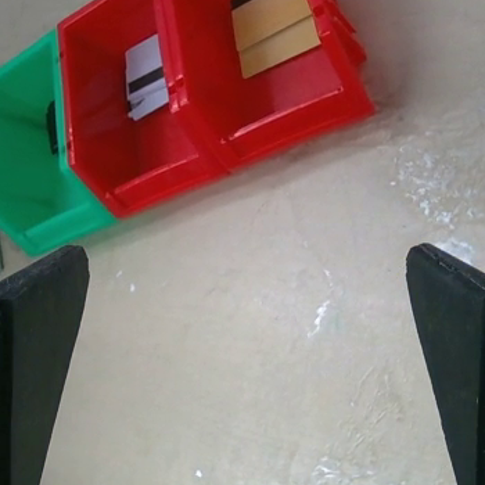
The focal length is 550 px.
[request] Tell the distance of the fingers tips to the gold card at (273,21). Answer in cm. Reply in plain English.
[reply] The distance separating the gold card at (273,21) from the fingertips is 33.4 centimetres.
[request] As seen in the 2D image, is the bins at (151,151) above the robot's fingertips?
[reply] Yep.
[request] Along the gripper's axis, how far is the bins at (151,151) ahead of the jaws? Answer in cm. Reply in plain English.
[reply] The bins at (151,151) lie ahead of the gripper tips, along the gripper axis, by 26.5 centimetres.
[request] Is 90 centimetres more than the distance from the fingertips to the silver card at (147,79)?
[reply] yep
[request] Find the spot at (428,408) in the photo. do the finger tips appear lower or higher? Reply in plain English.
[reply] The finger tips are higher in the photo.
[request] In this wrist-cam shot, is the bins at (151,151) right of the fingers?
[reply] nope
